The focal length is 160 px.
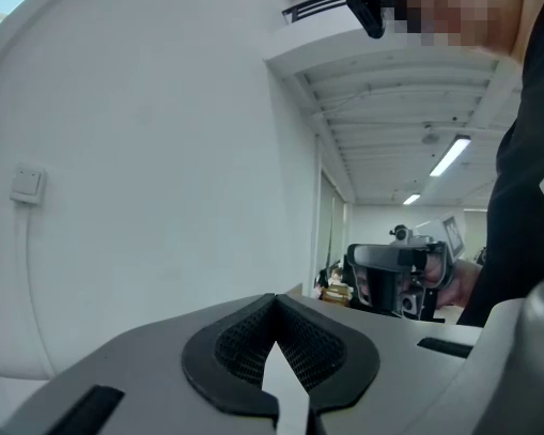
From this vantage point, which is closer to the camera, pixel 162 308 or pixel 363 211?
pixel 162 308

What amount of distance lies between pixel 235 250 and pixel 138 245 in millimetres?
443

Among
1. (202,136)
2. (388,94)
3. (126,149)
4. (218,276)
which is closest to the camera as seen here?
(126,149)

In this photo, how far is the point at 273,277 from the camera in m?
1.082

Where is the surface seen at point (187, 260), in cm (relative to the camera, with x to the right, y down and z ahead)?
(-32.0, 16.3, 56.2)

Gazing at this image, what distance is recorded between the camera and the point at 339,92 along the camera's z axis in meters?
1.357

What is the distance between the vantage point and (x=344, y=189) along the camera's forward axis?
396.1cm

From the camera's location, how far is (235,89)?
2.353 feet

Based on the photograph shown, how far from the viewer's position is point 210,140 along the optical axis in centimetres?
62.6

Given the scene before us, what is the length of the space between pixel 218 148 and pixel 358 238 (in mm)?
4782

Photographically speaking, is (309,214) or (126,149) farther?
(309,214)

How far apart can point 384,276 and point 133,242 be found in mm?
615

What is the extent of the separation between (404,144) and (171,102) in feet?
9.532

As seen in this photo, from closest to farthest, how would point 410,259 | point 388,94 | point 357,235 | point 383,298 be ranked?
1. point 410,259
2. point 383,298
3. point 388,94
4. point 357,235

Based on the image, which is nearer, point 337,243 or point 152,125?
point 152,125

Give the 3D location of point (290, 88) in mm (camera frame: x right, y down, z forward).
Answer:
(162, -1142, 1199)

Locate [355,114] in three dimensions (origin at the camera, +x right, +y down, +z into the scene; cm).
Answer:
(100.2, -123.4, 163.0)

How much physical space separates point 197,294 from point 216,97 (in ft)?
2.868

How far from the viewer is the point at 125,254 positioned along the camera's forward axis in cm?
38.0

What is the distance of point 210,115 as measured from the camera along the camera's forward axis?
0.612 meters

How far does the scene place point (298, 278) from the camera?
4.848ft

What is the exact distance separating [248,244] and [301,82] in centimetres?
143.6

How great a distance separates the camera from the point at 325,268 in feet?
10.341
